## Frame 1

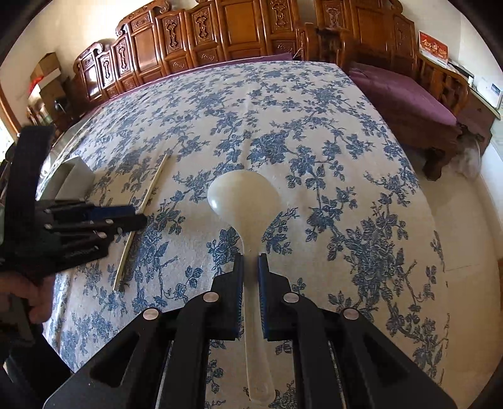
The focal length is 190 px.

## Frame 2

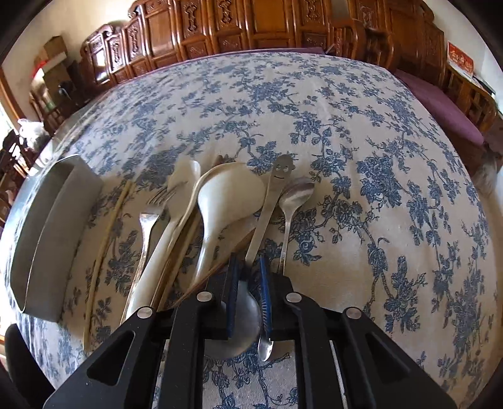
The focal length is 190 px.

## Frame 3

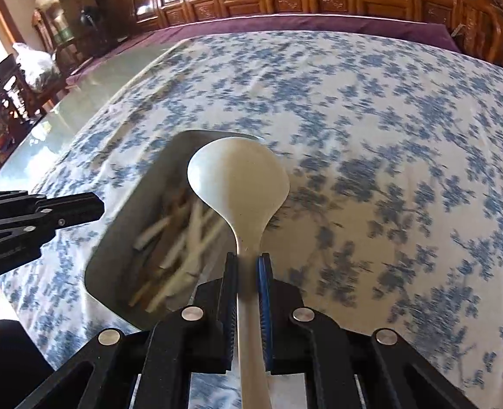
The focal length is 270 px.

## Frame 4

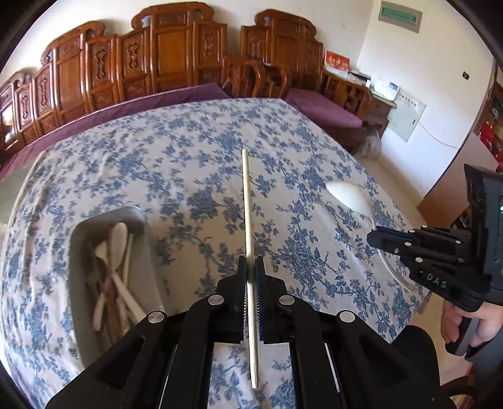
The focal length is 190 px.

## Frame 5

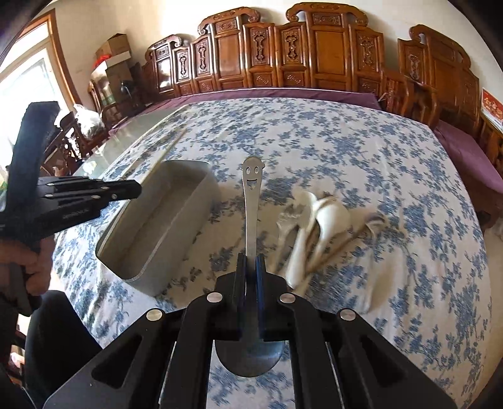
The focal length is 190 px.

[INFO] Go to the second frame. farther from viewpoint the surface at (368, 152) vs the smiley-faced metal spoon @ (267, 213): The surface at (368, 152).
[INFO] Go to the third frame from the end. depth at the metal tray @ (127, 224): 25.8 cm.
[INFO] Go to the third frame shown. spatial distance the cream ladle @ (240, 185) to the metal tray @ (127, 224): 18.7 cm.
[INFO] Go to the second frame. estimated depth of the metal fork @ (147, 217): 14.2 cm.
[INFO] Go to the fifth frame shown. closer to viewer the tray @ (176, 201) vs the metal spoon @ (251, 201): The metal spoon.
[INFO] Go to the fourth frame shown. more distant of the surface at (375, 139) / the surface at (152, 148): The surface at (375, 139).
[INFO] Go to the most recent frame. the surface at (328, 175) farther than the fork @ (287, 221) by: 4.7 cm.
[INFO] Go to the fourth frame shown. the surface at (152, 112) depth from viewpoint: 50.3 cm.
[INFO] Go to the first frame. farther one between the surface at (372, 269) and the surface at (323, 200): The surface at (323, 200).
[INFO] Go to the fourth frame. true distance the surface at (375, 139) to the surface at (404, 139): 28.9 cm.
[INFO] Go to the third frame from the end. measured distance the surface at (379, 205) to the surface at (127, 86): 61.6 cm.
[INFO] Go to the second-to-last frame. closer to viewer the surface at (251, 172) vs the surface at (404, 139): The surface at (251, 172).
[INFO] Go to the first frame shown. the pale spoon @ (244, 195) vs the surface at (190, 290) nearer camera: The pale spoon @ (244, 195).
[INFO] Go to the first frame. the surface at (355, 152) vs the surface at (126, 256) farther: The surface at (355, 152).
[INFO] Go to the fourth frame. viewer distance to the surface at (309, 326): 6.3 cm.
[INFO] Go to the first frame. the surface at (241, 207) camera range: 12.1 cm.
